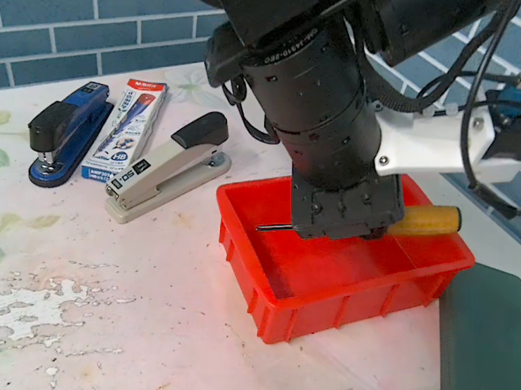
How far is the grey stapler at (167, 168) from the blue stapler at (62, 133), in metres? approx 0.121 m
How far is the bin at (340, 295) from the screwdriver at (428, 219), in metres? approx 0.089 m
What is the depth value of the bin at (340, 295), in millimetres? Approximately 355 mm.
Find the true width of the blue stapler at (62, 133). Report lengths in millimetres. About 66 mm, judging by the image.
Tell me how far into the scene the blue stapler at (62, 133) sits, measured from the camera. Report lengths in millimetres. 484 mm.
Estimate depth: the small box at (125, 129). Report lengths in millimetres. Depth: 530 mm.
